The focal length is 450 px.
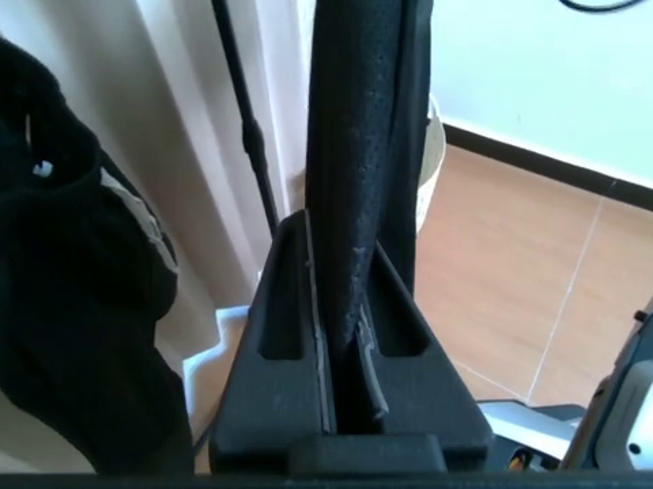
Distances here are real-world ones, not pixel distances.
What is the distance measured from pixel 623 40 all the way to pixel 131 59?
4.190ft

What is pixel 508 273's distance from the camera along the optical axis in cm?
145.2

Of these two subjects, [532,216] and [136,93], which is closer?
[136,93]

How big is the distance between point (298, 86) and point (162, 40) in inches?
14.09

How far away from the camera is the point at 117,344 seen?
0.41 metres

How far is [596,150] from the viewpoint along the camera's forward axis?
151.7 centimetres

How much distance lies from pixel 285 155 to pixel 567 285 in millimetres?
960

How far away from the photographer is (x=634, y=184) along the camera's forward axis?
1505 millimetres

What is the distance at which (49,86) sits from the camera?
0.39 meters

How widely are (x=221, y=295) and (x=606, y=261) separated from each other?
119.7 centimetres

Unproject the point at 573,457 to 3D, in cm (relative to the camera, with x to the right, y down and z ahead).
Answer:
(20.5, 17.8, 38.4)

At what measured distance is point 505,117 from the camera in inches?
64.83

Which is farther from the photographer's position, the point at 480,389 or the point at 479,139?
the point at 479,139

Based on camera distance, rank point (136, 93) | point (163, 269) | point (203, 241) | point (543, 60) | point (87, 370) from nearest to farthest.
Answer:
point (87, 370) < point (163, 269) < point (136, 93) < point (203, 241) < point (543, 60)

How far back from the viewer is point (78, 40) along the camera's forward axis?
1.871 feet

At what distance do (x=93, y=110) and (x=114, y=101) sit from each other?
39mm

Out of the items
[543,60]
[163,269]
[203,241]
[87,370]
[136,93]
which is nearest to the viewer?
[87,370]

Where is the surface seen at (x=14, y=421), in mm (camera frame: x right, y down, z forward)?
(-565, 322, 746)

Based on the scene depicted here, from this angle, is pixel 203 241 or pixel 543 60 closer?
pixel 203 241

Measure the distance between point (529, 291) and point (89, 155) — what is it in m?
1.34

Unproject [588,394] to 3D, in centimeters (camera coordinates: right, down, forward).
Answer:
(68.2, 39.4, 120.7)

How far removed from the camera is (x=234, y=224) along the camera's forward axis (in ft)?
3.57

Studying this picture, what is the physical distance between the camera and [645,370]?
393 millimetres
